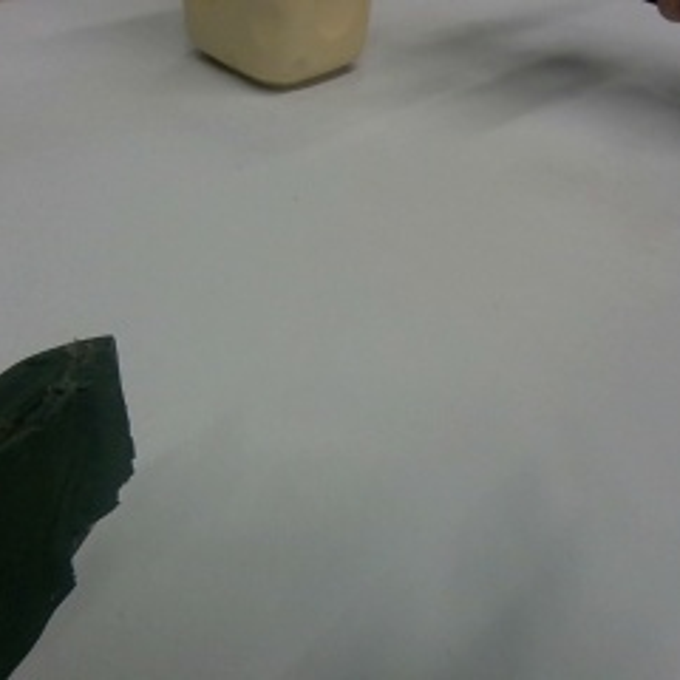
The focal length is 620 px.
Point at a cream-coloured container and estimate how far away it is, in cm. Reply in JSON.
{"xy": [284, 41], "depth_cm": 30.7}
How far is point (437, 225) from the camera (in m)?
0.259
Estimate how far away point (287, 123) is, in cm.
30.6
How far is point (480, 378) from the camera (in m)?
0.201
